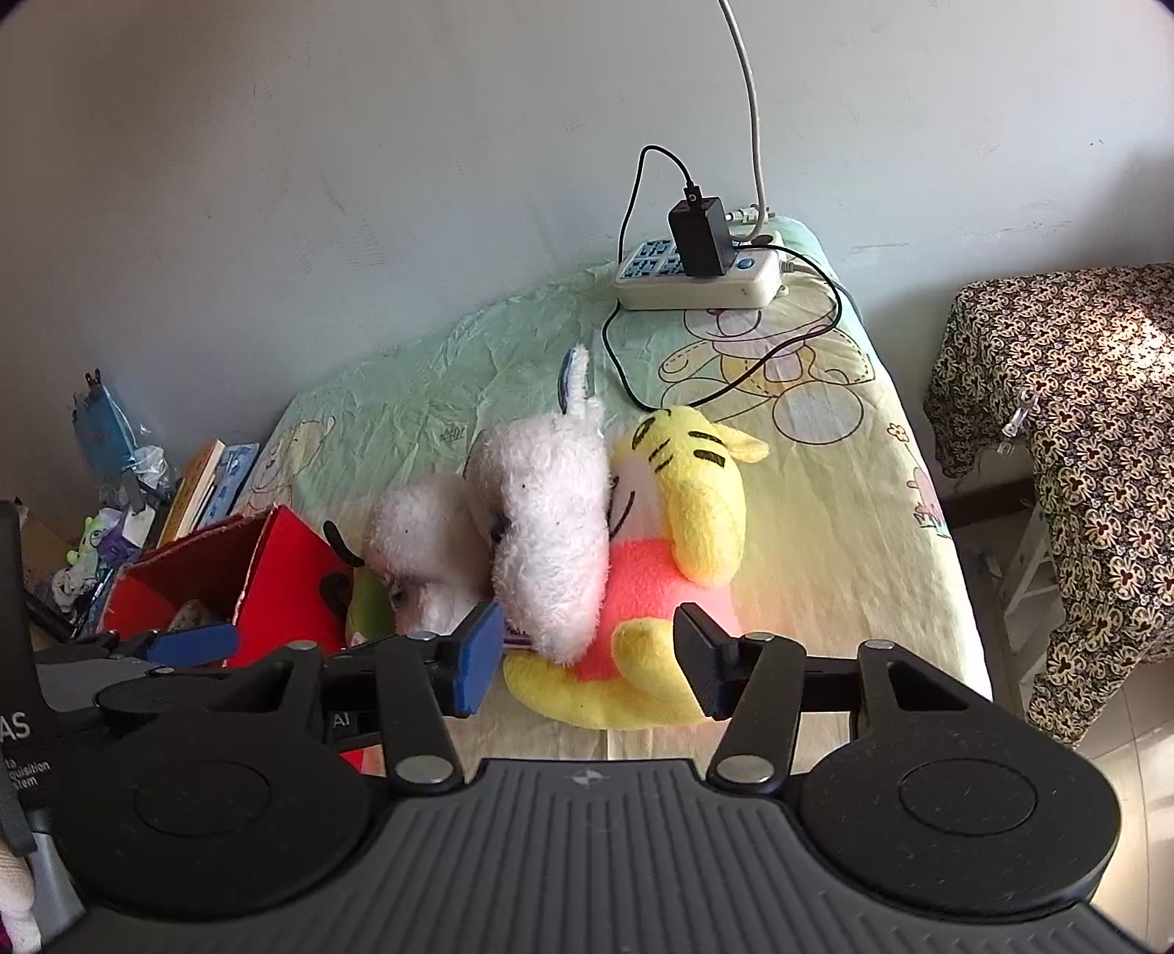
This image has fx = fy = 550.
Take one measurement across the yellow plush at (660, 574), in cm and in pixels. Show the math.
Actual size ≈ 17.0 cm
Edge pixels: (586, 727), (731, 428)
Size in pixels = √((731 − 586)² + (727 − 428)²) = 332 px
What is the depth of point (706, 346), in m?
0.458
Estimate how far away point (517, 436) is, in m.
0.253
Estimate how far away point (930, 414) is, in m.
0.759
